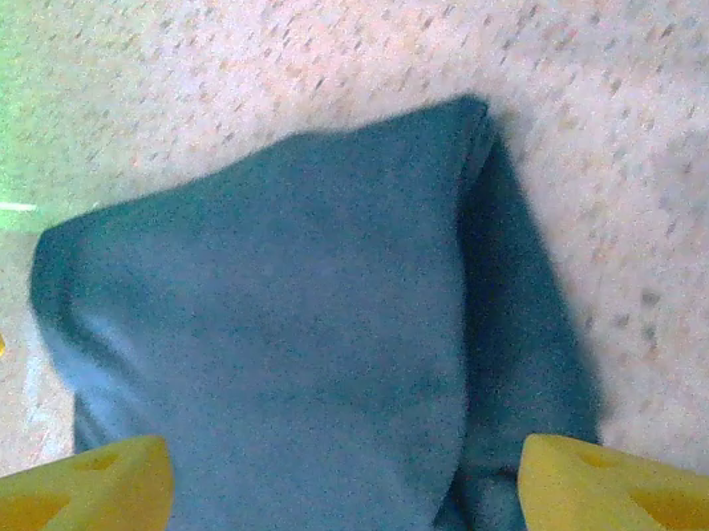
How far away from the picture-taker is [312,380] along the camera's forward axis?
0.160 m

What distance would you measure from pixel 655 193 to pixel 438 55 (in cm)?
6.9

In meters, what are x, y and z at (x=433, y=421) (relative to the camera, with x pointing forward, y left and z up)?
(0.141, -0.021, -0.042)

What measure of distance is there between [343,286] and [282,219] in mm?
28

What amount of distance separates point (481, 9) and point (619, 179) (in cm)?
5.9

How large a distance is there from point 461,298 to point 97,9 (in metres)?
0.218

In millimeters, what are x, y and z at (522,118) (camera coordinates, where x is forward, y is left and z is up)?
(141, -45, 39)

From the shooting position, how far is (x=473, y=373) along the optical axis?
5.69 inches

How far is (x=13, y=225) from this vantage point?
30.8 centimetres

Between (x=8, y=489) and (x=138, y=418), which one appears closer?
(x=8, y=489)

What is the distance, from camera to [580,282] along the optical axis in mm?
139

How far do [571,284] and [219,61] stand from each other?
5.86 inches

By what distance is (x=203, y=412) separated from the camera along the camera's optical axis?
18.7cm

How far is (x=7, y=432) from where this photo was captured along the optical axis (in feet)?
1.185

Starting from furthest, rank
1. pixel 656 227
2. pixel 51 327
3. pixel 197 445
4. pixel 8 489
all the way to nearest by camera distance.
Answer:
pixel 51 327 > pixel 197 445 > pixel 656 227 > pixel 8 489

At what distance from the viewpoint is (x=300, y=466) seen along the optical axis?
0.170 m

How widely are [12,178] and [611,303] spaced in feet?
1.060

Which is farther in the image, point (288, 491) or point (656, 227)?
point (288, 491)

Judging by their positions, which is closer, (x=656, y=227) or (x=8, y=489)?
(x=8, y=489)

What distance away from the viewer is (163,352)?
192 millimetres

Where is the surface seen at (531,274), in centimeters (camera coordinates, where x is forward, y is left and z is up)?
(14.0, -4.7, -0.2)

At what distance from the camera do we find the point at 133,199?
0.220 meters

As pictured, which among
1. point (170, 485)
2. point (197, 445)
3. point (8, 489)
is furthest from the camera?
point (197, 445)
